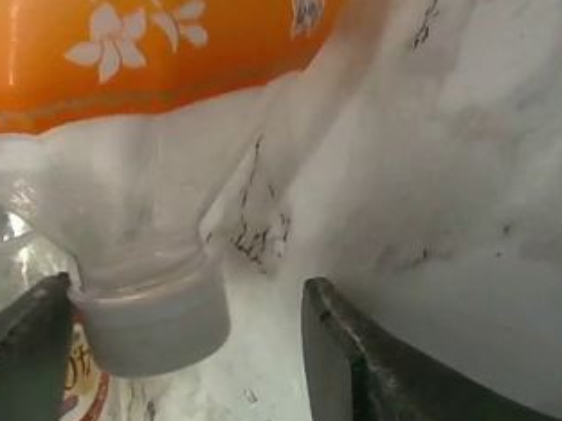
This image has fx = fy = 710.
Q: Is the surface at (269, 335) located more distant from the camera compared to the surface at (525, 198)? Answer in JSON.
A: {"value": true}
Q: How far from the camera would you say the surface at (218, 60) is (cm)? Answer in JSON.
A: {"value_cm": 10}
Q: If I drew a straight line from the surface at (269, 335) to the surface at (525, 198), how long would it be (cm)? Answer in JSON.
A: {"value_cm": 7}
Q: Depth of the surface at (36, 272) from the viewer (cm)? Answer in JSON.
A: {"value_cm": 15}
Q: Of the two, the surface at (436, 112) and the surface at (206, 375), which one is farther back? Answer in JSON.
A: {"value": "surface at (206, 375)"}
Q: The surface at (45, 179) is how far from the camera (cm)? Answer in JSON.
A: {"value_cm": 11}
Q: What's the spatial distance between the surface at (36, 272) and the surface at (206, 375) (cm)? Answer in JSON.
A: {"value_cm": 6}
